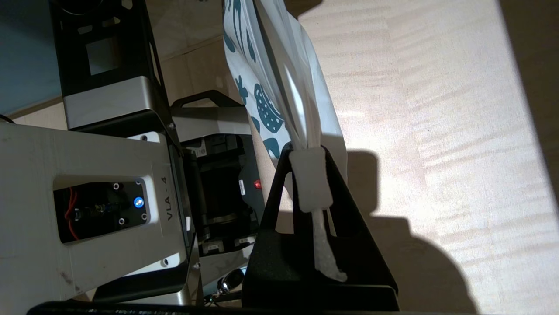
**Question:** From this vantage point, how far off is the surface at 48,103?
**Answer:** 118.0cm from the camera.

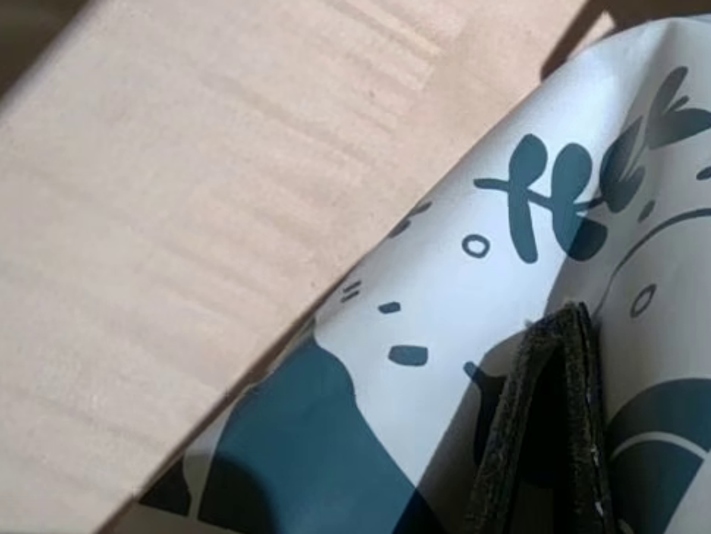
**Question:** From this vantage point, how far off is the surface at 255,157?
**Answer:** 25.3cm from the camera.

